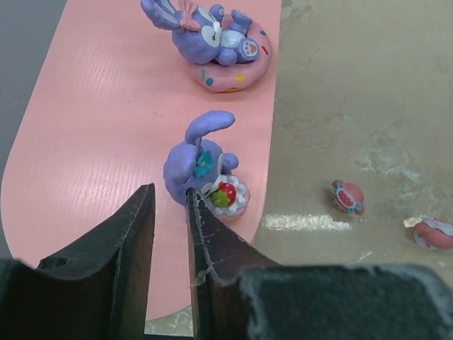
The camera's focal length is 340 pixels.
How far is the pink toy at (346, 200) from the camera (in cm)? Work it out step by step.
Real span ≈ 4.3 cm
Opposite edges: (344, 212), (351, 183)
Span in pixels = √((351 − 344)² + (212 − 183)²) = 30 px
Distance = focal length × real span / span in pixels = 340 × 4.3 / 30 = 48.7 cm
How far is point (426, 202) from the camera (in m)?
0.524
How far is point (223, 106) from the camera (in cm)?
23.9
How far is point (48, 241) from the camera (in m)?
0.215
